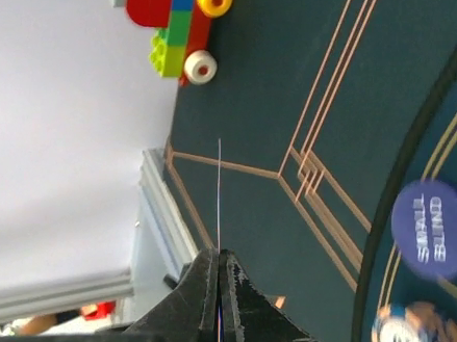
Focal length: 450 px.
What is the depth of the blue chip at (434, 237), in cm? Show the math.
Actual size ~ 4.7 cm
Edges: (431, 180), (437, 278)
Apparent size = sqrt((437 - 431)**2 + (278 - 180)**2) = 98 px
Distance from the camera = focal length * actual size / apparent size = 450 * 4.7 / 98 = 21.6 cm
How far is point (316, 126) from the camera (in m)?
0.296
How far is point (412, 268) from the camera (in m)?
0.234
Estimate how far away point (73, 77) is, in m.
0.525
